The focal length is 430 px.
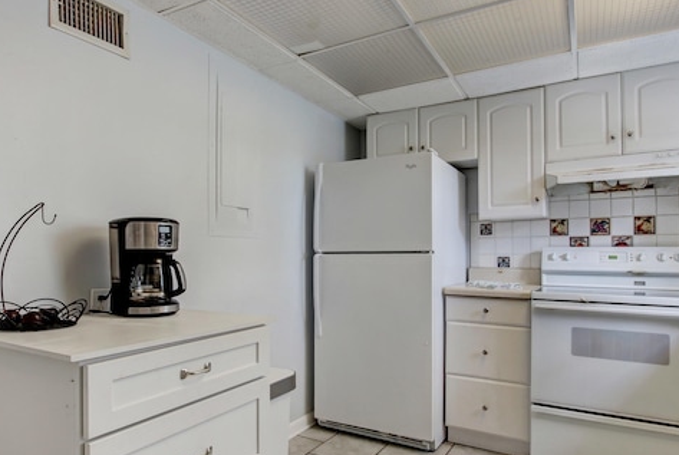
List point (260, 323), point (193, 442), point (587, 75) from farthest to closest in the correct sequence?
point (587, 75) > point (260, 323) > point (193, 442)

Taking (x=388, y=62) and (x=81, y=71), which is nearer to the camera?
(x=81, y=71)

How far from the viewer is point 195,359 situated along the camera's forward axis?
3.91 feet

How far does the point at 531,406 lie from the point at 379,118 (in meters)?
2.06

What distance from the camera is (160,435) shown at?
3.52ft

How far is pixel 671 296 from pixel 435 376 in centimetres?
123

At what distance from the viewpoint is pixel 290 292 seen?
266 centimetres

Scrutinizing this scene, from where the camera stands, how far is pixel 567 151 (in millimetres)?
2472

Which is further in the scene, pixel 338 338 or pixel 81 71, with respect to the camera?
pixel 338 338

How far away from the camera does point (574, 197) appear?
2659mm

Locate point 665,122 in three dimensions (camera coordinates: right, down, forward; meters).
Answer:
(1.71, -0.54, 2.25)

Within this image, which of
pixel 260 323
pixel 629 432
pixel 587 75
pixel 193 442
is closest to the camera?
pixel 193 442

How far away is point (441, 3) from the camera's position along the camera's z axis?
1.81 meters

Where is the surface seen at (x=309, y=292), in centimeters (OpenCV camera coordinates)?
(-20, 43, 283)

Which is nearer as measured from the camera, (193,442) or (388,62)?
(193,442)

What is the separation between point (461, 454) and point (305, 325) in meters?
1.19

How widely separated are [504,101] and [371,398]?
1.98 m

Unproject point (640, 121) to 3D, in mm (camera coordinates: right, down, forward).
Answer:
(1617, -565, 2306)

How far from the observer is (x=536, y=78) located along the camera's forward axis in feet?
8.11

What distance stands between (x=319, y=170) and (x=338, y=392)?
140cm

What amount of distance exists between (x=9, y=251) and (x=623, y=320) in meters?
2.48

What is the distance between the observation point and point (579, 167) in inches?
95.9

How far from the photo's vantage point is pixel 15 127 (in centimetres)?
142
